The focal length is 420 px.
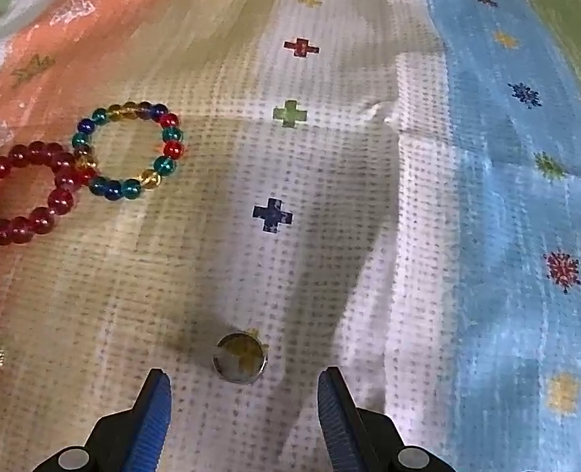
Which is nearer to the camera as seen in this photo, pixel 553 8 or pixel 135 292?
pixel 135 292

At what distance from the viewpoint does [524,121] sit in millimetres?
209

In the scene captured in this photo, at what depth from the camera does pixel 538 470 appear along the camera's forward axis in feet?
0.421

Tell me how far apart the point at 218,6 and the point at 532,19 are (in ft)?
0.846

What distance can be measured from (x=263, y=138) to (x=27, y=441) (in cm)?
17.5

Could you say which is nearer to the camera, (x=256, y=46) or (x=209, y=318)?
(x=209, y=318)

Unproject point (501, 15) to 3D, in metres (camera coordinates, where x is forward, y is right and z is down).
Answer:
(0.268, 0.173, -0.182)

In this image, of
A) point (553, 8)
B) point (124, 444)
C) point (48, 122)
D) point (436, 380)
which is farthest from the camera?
point (553, 8)

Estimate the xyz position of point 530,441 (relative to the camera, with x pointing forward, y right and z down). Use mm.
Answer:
(134, 102, 80)

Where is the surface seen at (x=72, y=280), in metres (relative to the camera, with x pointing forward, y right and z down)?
(0.165, -0.096, 0.018)

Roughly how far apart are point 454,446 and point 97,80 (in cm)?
27.1

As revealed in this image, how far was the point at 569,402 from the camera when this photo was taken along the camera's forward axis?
142mm

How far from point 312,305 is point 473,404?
7.7 centimetres

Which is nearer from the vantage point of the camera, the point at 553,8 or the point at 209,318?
the point at 209,318

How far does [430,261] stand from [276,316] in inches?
2.71

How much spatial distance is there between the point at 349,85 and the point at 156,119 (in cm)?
10.4

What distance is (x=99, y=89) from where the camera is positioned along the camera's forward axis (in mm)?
221

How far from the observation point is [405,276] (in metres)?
0.165

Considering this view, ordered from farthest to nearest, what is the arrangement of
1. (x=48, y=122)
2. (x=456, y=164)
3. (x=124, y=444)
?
(x=48, y=122) → (x=456, y=164) → (x=124, y=444)

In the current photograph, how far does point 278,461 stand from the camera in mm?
132

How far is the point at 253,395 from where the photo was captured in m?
0.144

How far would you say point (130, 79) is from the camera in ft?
0.733

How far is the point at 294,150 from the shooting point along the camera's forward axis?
193mm
